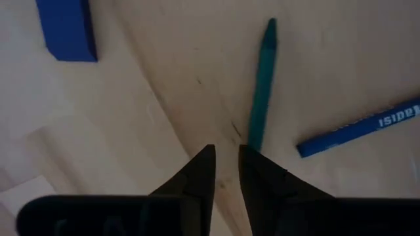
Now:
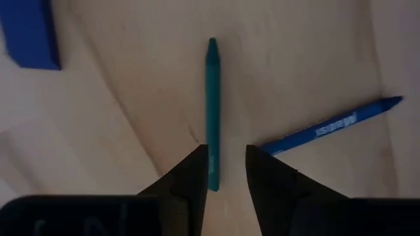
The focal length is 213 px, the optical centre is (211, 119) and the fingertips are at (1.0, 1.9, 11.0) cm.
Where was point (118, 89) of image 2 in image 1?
[155, 79]
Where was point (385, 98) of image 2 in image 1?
out of view
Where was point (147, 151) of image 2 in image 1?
[185, 146]
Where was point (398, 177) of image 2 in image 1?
out of view
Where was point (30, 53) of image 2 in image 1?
[67, 45]
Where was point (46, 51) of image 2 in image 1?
[84, 43]
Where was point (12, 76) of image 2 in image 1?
[50, 70]
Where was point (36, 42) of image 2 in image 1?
[73, 33]
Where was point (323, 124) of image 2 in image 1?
[389, 113]
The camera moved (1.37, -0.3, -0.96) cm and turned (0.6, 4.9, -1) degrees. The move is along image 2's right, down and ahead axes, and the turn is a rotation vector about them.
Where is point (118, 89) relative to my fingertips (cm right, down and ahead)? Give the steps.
In image 1: (155, 79)
Lens distortion: small
Without the rotation = (155, 79) rotated by (-0.6, -4.9, 1) degrees = (136, 79)
Parallax in x = 136 - 118 = 18 px
Pixels from centre = 136 - 211 = -75 px
Depth = (focal length * move right - pixels from centre * move ahead) / parallax = (213 * 1.37 - (-75) * (-0.96)) / 18 = (291.81 - 72) / 18 = 219.81 / 18 = 12.2 cm
Right of the camera = (x - centre x) * depth / focal length = (118 - 211) * 12.2 / 213 = -5.3 cm
Down from the camera = (y - centre y) * depth / focal length = (89 - 119) * 12.2 / 213 = -1.7 cm
Offset = (right, down, depth) - fingertips = (-5.3, -1.7, 12.2) - (1.0, 1.9, 11.0) = (-6.3, -3.6, 1.2) cm
Would the fingertips close on that exact spot? no
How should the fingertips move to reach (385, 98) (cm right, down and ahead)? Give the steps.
In image 1: out of view, so can't triangulate
Depth: about 11.6 cm
Right of the camera = (x - centre x) * depth / focal length = (385 - 211) * 11.6 / 213 = 9.5 cm
Down from the camera = (y - centre y) * depth / focal length = (98 - 119) * 11.6 / 213 = -1.1 cm
Offset = (right, down, depth) - fingertips = (9.5, -1.1, 11.6) - (1.0, 1.9, 11.0) = (8.5, -3.0, 0.6) cm
Would the fingertips close on that exact spot? no
